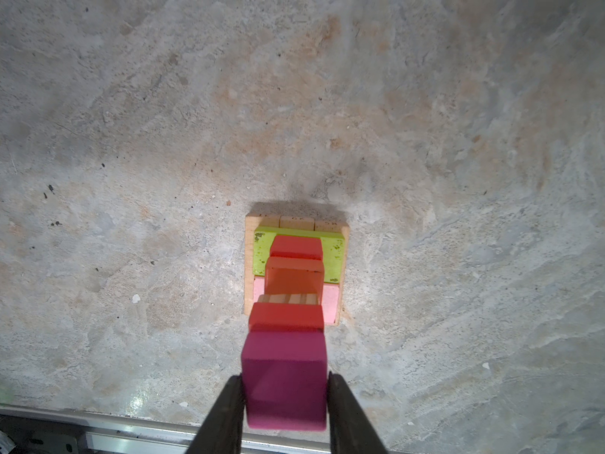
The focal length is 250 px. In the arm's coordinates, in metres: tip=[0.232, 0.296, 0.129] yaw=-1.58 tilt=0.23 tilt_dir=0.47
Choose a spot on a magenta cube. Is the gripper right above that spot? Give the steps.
Magenta cube: pixel (281, 356)
Going straight down, the gripper lands at: (282, 390)
Gap right in the image: about 0.000 m
Gap up in the image: about 0.016 m
Image right, in the arm's axes = (cos(yaw), sin(yaw)) = (cos(-1.58), sin(-1.58)) = (-0.009, -1.000)
Image up, in the arm's axes = (-sin(yaw), cos(yaw)) = (1.000, -0.009)
Move = gap right * image right + gap up * image up = 0.000 * (-0.009, -1.000) + 0.016 * (1.000, -0.009) = (0.016, 0.000) m
Target = tip + move = (0.232, 0.296) + (0.016, 0.000) = (0.248, 0.296) m
Length of the move = sqrt(0.016^2 + 0.000^2) = 0.016 m
Lined up (within 0.02 m)? 0.016 < 0.02, so yes
